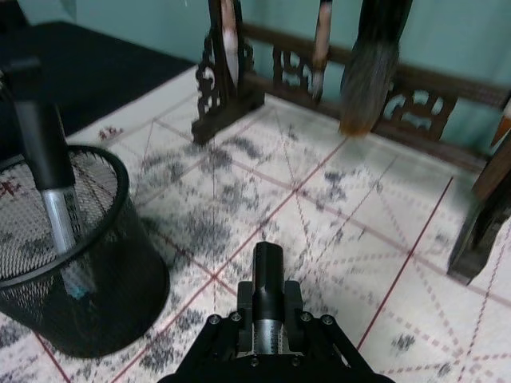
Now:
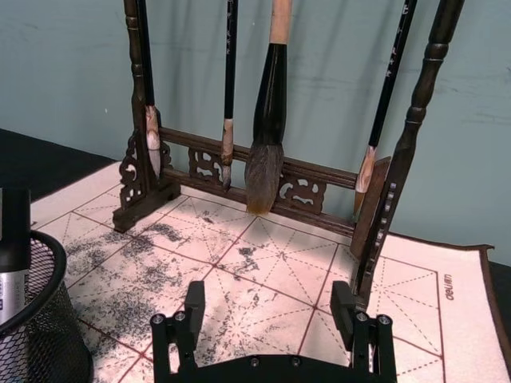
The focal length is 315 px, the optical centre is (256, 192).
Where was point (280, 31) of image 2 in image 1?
out of view
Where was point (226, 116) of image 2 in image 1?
[323, 2]
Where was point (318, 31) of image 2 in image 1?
out of view
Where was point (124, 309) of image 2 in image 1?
[199, 227]
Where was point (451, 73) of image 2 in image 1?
out of view
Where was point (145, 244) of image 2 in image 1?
[223, 160]
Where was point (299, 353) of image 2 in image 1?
[382, 305]
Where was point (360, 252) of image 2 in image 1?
[487, 195]
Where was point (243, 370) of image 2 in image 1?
on the gripper
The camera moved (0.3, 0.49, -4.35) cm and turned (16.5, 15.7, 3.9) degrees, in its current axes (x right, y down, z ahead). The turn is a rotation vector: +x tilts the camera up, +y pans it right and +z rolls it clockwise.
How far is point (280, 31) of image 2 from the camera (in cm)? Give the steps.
Same point in image 1: out of view, so can't triangulate
Depth by eye ~ 21.3 cm
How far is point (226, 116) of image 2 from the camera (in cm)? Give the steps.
Same point in image 1: (323, 2)
Lens distortion: small
With the camera's turn undone = (323, 2) rotated by (-16.5, -15.7, -3.9) degrees = (224, 111)
Parallax in y = 111 - 116 = -5 px, too small to triangulate
Depth by eye ~ 27.0 cm
